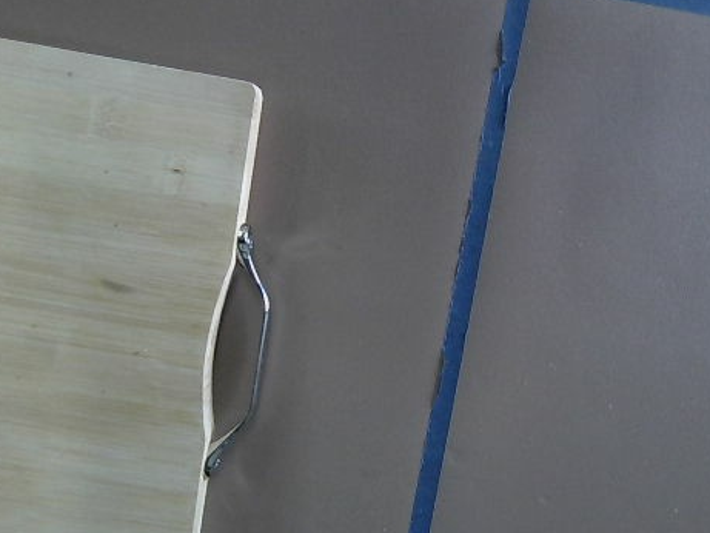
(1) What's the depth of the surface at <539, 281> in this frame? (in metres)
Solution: 0.332 metres
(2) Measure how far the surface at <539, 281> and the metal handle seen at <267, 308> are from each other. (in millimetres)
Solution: 129 millimetres
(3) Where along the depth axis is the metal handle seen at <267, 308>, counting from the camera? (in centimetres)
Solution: 33.7 centimetres
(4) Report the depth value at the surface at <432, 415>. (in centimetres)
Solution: 33.9 centimetres
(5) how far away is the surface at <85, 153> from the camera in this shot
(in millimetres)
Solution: 325 millimetres
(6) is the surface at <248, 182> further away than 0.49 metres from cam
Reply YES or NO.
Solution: NO
